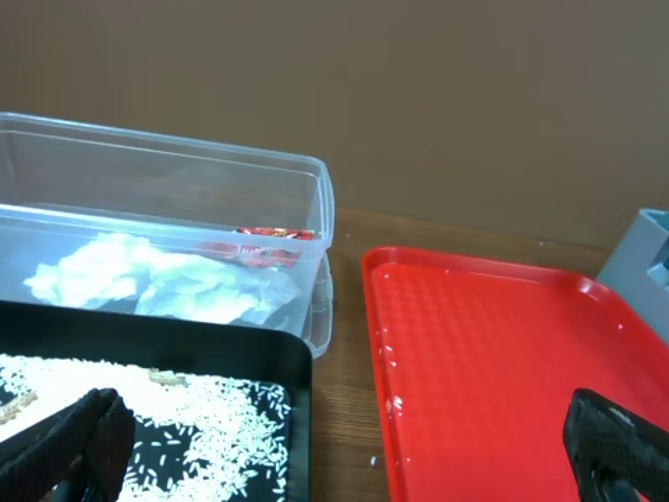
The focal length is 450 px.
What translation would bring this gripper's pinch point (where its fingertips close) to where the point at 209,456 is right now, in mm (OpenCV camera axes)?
(-76, 88, 174)

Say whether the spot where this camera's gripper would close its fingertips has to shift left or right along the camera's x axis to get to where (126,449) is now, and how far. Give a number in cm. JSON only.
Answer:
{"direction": "left", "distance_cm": 4.6}

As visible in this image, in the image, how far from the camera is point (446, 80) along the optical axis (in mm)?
551

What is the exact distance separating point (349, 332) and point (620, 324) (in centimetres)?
30.5

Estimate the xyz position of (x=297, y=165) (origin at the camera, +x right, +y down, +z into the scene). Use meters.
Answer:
(-0.036, -0.084, 0.448)

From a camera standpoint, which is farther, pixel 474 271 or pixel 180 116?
pixel 180 116

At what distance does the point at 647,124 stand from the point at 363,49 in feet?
1.257

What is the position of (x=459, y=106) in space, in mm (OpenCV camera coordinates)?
(158, -182, 566)

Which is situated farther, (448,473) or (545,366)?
(545,366)

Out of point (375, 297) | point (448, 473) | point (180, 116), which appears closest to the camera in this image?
point (448, 473)

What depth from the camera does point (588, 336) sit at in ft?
1.457

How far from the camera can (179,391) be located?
1.003 feet

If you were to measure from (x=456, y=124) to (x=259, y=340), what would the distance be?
1.324ft

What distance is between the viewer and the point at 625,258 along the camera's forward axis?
1.680 ft

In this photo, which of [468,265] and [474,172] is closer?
[468,265]

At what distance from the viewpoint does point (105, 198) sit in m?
0.468

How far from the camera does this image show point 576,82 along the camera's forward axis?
55.0 cm

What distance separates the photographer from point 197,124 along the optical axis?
0.583 metres

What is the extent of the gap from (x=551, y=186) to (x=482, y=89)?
0.561 feet

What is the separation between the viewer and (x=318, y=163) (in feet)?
1.464

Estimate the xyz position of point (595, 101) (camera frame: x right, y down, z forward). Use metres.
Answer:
(0.332, -0.190, 0.560)

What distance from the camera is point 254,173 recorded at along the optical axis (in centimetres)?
45.5

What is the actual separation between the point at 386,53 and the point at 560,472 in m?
0.463

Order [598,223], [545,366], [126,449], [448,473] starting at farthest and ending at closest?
[598,223], [545,366], [448,473], [126,449]

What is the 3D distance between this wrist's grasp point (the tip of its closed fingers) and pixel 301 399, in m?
0.220

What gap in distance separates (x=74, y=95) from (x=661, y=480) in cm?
66.4

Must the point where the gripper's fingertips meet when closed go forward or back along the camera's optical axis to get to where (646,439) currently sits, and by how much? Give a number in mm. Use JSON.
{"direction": "back", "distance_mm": 27}
